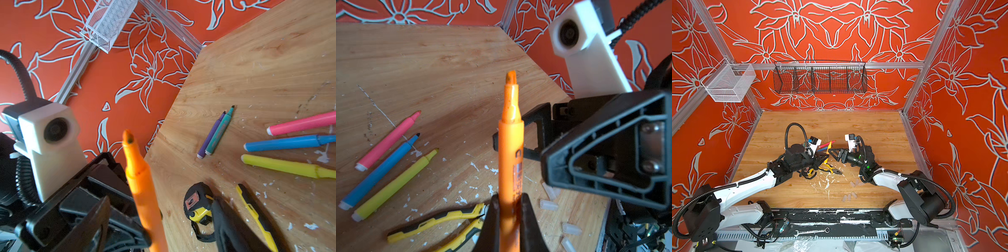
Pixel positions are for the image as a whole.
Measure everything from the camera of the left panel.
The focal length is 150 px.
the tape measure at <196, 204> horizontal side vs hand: right
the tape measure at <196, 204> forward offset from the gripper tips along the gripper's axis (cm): 11.3
